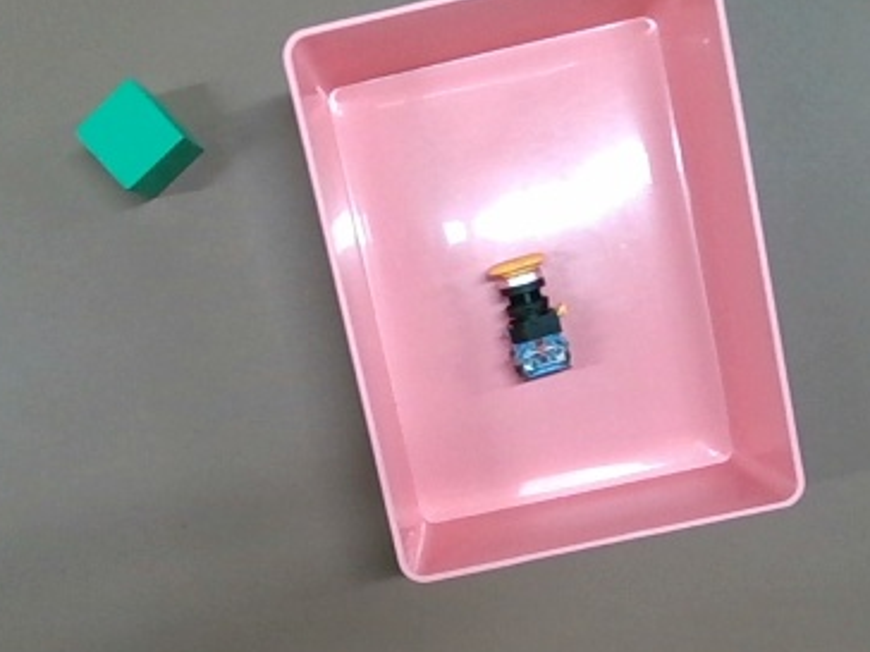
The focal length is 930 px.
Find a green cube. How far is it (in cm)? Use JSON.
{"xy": [132, 132], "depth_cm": 55.9}
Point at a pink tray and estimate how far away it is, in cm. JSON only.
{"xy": [553, 113], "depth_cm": 60.3}
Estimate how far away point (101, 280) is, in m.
0.62
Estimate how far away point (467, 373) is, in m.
0.63
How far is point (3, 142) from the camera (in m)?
0.61
